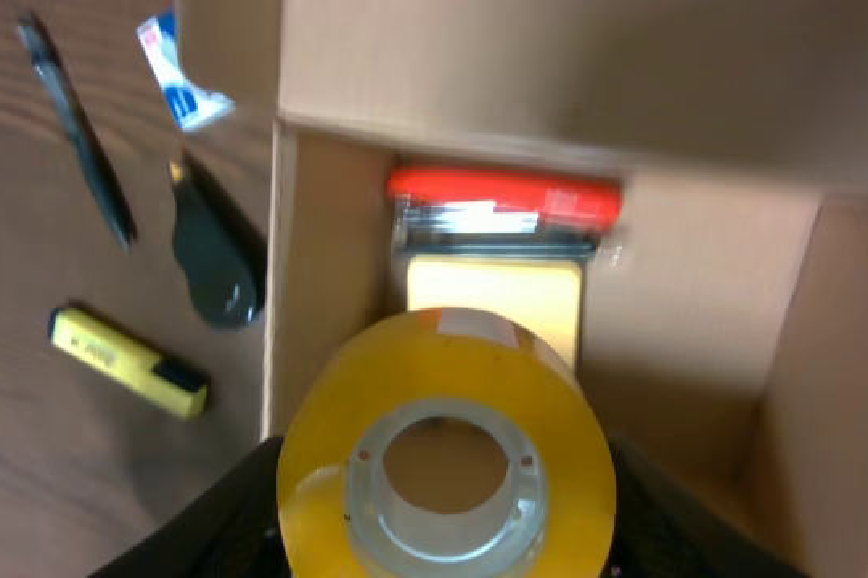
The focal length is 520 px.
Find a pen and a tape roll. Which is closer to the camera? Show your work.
Pen: at (97, 169), depth ≈ 30.1 cm
Tape roll: at (447, 371), depth ≈ 7.4 cm
Comparison: 7.4 < 30.1
Closer to the camera: tape roll
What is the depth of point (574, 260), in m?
0.230
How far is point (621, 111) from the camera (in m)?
0.131
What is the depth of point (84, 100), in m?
0.301
